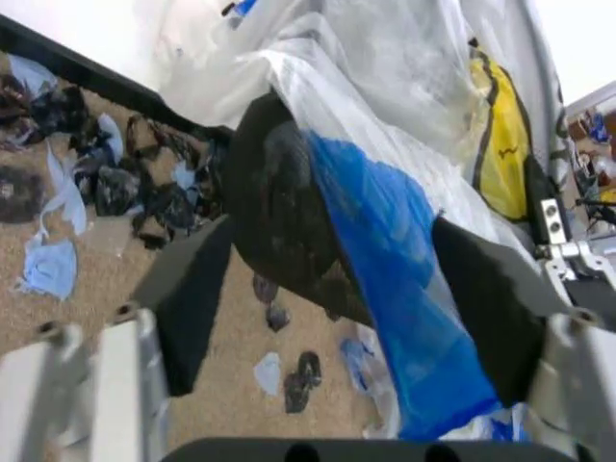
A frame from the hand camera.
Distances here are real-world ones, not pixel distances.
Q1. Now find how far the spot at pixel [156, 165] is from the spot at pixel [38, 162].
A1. 0.15 meters

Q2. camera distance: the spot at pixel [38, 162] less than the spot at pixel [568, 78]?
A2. yes

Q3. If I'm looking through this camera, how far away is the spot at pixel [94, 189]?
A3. 0.45 meters

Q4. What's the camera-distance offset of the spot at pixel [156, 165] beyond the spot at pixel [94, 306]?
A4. 0.10 meters

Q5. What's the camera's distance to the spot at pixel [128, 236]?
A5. 0.47 meters

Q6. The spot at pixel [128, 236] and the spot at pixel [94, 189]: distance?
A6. 0.07 meters

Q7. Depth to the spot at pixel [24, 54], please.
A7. 0.42 meters

